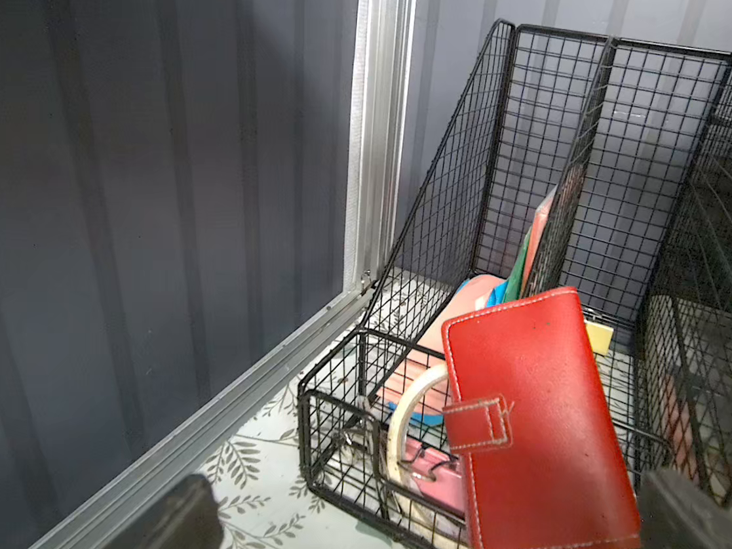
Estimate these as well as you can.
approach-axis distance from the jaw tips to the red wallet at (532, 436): 0.08 metres
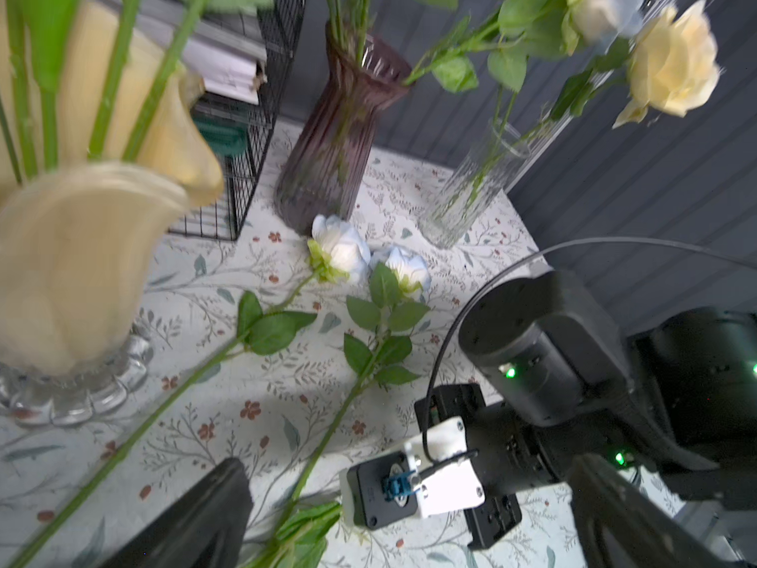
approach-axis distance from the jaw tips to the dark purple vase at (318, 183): 0.34 metres
